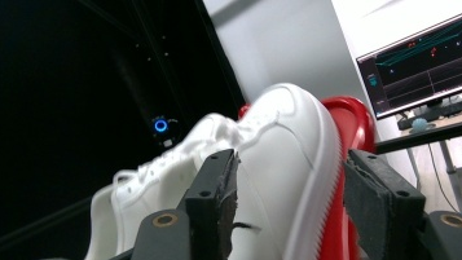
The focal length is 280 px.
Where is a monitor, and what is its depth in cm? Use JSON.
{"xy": [443, 61], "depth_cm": 139.5}
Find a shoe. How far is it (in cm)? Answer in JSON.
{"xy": [287, 150], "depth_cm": 21.8}
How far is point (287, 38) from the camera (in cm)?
165.5
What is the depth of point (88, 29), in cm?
126.9
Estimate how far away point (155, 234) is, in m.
0.065
